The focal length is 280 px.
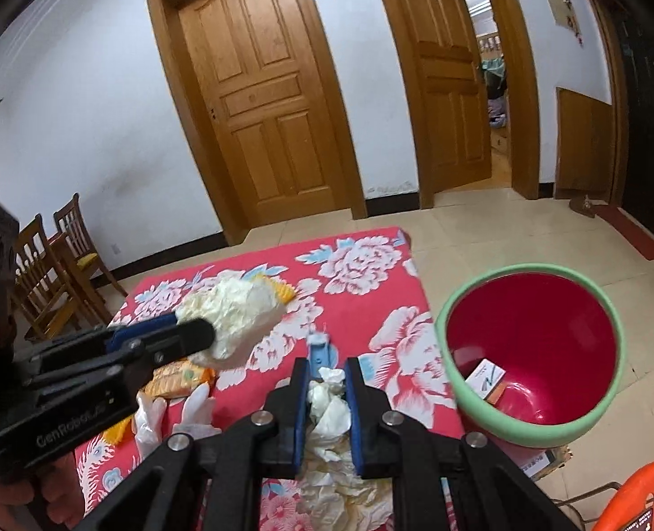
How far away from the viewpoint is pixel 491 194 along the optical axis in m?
1.76

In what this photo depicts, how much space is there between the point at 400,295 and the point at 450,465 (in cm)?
25.2

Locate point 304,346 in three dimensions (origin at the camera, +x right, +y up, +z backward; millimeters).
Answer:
(-23, -82, -273)

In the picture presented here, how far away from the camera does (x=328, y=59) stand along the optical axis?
4.013ft

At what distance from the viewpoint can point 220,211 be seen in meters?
1.76

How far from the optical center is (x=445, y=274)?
1153 mm

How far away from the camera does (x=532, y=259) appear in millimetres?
1088

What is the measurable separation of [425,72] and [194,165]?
5.359 ft

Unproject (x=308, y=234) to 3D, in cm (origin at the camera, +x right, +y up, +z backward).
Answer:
(-11.4, 20.0, -175.2)

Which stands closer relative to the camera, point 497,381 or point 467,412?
point 467,412

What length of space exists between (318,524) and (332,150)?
6.068 ft

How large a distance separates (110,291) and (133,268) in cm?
32.6

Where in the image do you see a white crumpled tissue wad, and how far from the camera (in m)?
[331,407], 0.089 m

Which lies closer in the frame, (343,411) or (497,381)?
(343,411)

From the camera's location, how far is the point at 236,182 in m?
1.85

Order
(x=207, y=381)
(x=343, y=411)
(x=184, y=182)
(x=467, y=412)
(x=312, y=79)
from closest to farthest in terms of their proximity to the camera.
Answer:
1. (x=343, y=411)
2. (x=467, y=412)
3. (x=207, y=381)
4. (x=312, y=79)
5. (x=184, y=182)

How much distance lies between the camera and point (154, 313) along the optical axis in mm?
398

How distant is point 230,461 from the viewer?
53 millimetres

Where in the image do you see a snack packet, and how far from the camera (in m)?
(179, 375), 0.241 m

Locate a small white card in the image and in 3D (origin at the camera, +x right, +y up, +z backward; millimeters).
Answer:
[485, 375], at (271, -177, -384)
